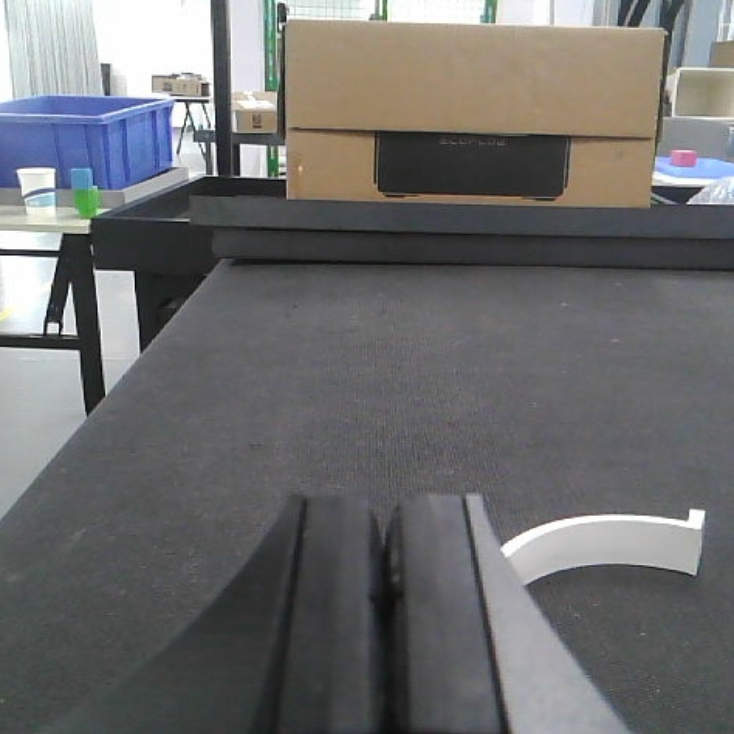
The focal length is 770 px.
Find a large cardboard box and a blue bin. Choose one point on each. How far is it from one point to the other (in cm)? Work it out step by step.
Large cardboard box: at (473, 84), depth ≈ 90.4 cm
Blue bin: at (61, 137), depth ≈ 139.3 cm
Gap in the image plane ≈ 67.9 cm
Depth gap = 139.3 - 90.4 = 48.9 cm
Straight-line distance = √(gap in the image plane² + depth gap²) = √(67.9² + 48.9²) = 83.7 cm
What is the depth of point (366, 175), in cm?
92.8
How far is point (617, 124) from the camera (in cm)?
92.0
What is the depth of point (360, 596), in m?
0.086
